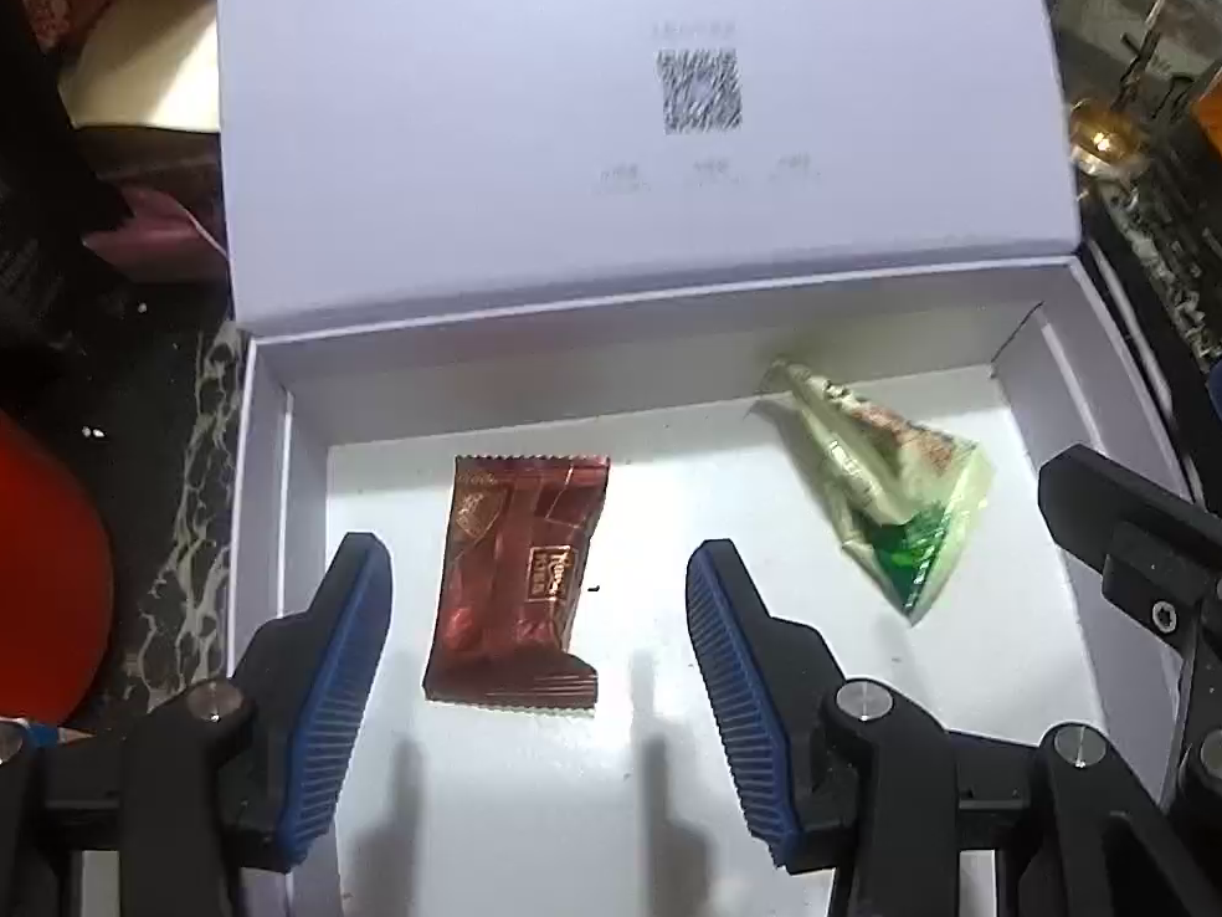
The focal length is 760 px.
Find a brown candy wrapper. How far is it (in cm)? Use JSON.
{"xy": [517, 577], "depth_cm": 18.2}
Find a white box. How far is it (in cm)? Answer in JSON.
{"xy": [268, 510], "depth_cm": 16.2}
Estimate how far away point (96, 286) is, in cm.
23.3
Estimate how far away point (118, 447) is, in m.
0.22
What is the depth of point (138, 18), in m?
0.21
